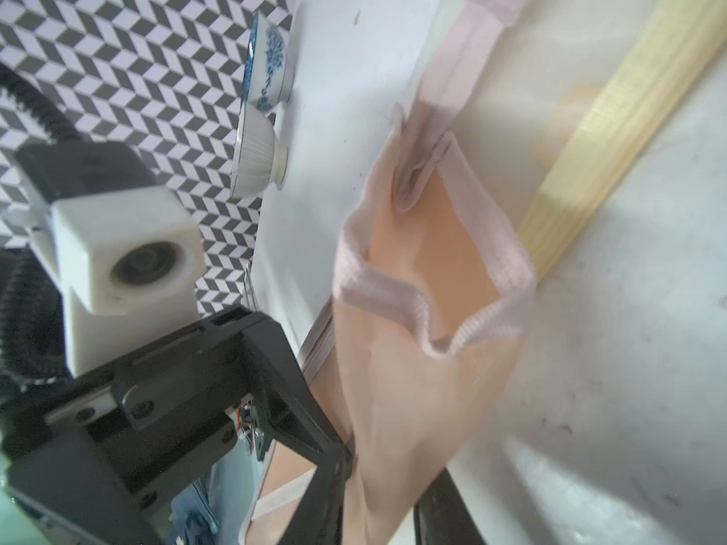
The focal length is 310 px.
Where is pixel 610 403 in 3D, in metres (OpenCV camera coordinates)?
(0.056, 0.028, 0.067)

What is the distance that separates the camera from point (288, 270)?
32.4 centimetres

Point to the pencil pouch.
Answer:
(400,415)

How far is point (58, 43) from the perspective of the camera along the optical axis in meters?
0.405

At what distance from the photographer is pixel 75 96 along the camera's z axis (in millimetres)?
426

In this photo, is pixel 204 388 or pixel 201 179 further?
pixel 201 179

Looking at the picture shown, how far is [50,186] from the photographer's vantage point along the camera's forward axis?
8.7cm

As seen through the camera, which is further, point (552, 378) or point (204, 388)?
point (204, 388)

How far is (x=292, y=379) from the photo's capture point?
0.139 meters

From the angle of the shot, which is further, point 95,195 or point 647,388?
point 95,195

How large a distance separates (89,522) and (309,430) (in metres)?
0.073

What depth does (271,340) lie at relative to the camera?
0.152 m

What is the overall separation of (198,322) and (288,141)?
0.303 m

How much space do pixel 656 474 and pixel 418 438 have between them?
1.90 inches

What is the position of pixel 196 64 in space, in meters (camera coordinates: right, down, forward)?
(-0.252, -0.292, 0.468)

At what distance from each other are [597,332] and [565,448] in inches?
1.20

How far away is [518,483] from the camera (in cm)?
8.7

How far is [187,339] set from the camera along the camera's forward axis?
0.477 feet
